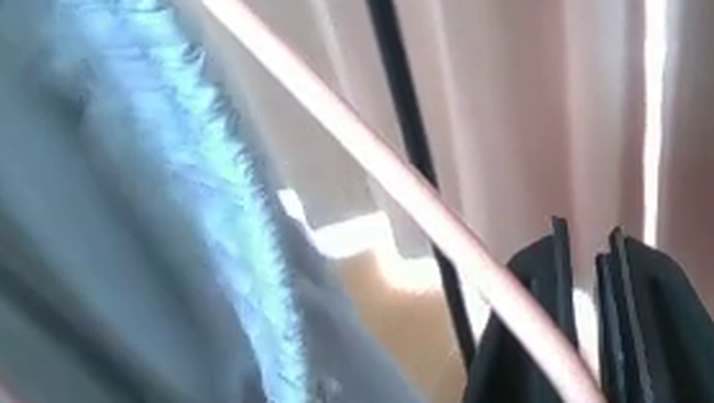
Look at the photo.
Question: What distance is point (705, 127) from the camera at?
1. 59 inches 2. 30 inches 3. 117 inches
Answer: 2.

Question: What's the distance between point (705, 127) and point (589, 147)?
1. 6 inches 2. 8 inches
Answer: 1.

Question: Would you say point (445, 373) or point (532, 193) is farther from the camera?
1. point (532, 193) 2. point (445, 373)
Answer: 2.

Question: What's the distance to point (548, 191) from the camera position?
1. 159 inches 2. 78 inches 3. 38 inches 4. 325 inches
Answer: 3.

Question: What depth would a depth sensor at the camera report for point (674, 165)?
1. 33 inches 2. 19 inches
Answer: 1.

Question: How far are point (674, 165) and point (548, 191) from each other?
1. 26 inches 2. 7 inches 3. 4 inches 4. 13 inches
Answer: 2.

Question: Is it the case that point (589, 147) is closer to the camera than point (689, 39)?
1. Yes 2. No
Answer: 2.

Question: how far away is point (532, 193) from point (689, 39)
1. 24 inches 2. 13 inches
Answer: 2.

